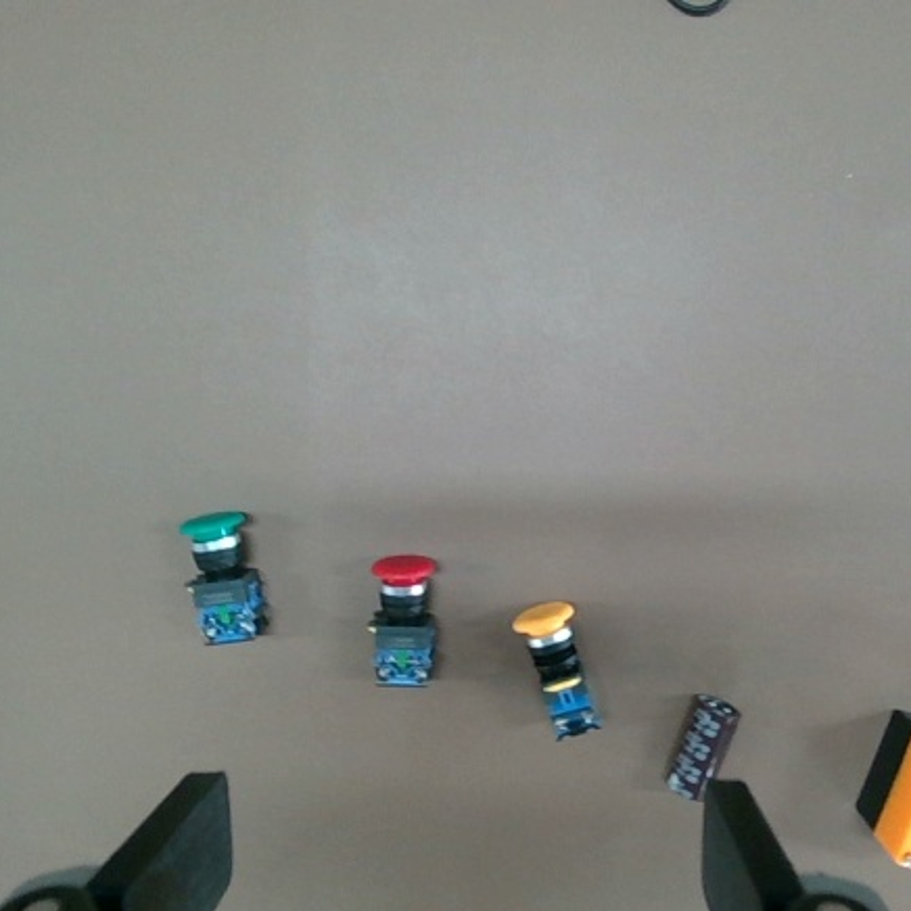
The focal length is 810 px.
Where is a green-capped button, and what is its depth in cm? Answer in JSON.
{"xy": [209, 527], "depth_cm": 48.7}
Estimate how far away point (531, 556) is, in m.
0.518
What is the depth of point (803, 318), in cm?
49.5
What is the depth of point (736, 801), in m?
0.136
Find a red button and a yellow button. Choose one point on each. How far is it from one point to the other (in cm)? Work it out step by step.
Red button: at (404, 569), depth ≈ 49.6 cm
Yellow button: at (548, 617), depth ≈ 49.7 cm
Offset across the image ≈ 9.3 cm
Depth offset = 49.7 − 49.6 = 0.1 cm
Straight-line distance = √(offset across the image² + depth offset²) = √(9.3² + 0.1²) = 9.3 cm
